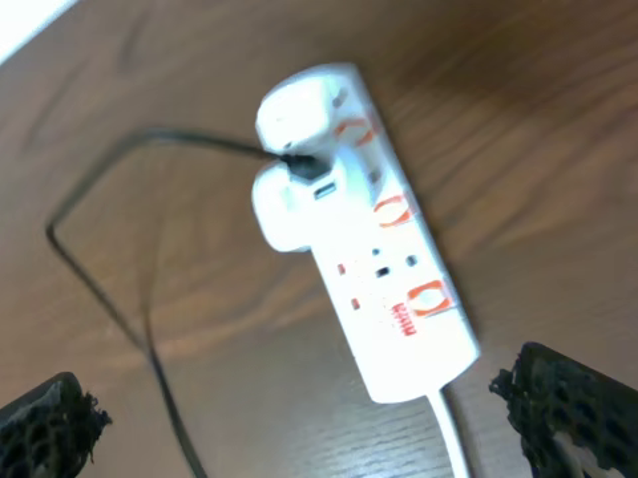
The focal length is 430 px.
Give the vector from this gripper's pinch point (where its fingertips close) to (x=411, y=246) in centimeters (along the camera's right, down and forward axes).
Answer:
(6.1, -3.0, 16.1)

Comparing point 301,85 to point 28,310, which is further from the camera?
point 28,310

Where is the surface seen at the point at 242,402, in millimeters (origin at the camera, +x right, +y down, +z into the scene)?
(-56, 118, 308)

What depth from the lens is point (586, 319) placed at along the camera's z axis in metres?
0.245

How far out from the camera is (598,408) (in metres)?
0.072

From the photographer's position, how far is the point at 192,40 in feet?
1.117

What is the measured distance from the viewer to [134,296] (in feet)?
1.129

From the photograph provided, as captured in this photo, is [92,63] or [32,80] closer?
[92,63]

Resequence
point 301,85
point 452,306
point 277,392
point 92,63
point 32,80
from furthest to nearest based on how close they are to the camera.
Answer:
point 32,80 > point 92,63 > point 277,392 > point 301,85 > point 452,306

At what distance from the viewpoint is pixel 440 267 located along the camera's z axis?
0.840 feet

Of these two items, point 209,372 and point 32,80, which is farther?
point 32,80

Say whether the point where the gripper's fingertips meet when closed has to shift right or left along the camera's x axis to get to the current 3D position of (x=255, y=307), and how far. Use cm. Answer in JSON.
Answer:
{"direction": "left", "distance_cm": 3.8}

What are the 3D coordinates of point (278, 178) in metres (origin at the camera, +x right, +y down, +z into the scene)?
(-0.024, -0.035, 0.246)

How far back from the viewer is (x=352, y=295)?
0.855 feet

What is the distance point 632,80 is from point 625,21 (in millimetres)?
33

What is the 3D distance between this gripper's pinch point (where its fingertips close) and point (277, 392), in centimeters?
21.8

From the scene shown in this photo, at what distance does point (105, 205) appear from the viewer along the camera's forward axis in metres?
0.360

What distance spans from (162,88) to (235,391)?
9.79 inches

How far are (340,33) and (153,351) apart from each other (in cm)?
27.7

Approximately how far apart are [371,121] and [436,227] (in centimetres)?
7.7

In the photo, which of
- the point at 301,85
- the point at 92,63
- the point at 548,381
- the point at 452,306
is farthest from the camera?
the point at 92,63

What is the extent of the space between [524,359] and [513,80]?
0.220 metres

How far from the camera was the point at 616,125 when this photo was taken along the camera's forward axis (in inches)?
9.69

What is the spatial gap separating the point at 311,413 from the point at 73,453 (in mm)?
221

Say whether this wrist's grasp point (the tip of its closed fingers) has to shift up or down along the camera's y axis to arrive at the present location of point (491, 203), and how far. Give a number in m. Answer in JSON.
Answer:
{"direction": "up", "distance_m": 0.055}

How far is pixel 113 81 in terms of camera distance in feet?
1.198

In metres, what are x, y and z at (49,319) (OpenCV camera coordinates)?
(-0.246, 0.074, 0.374)
